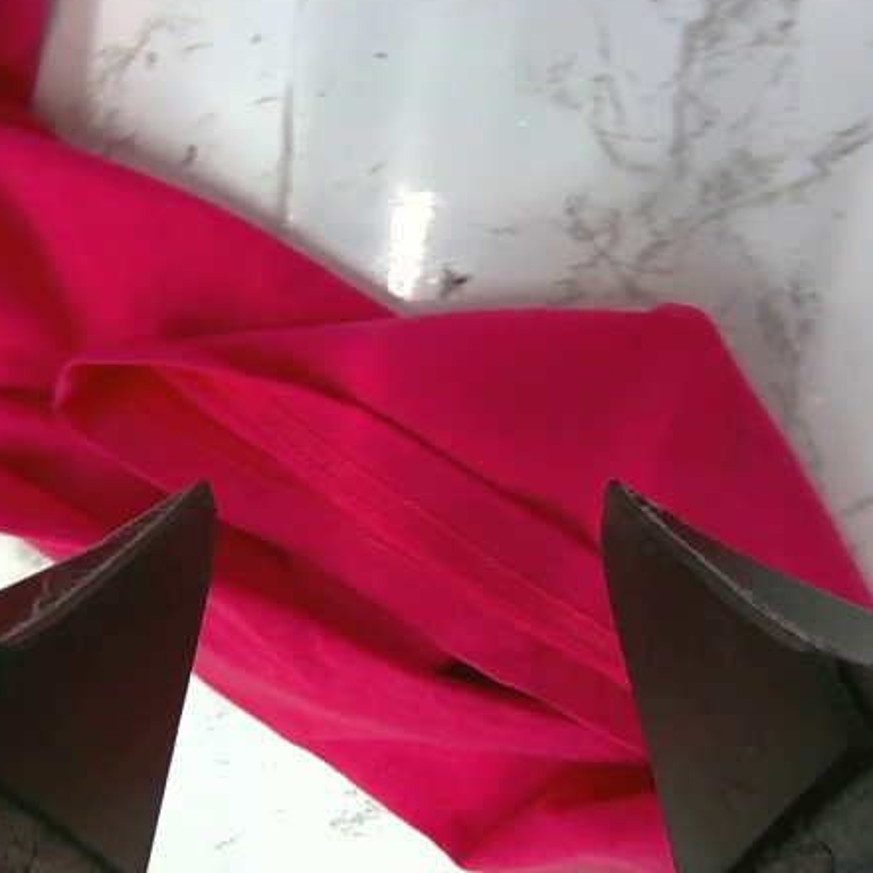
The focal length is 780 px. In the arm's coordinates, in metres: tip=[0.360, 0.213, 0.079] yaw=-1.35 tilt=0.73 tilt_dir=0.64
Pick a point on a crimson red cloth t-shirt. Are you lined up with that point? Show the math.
Crimson red cloth t-shirt: at (38, 339)
Spot straight below the gripper: (463, 453)
Offset right in the image ≈ -0.132 m
Offset up in the image ≈ 0.022 m
Image right, in the arm's axes = (cos(yaw), sin(yaw)) = (cos(-1.35), sin(-1.35)) = (0.219, -0.976)
Image up, in the arm's axes = (-sin(yaw), cos(yaw)) = (0.976, 0.219)
Move = offset right × image right + offset up × image up = -0.132 × (0.219, -0.976) + 0.022 × (0.976, 0.219) = (-0.007, 0.134) m
New position = tip + move = (0.360, 0.213) + (-0.007, 0.134) = (0.353, 0.347) m
Distance to move = √((-0.007)² + 0.134²) = 0.134 m
Lined up (within 0.02 m)? 0.134 ≥ 0.02, so no
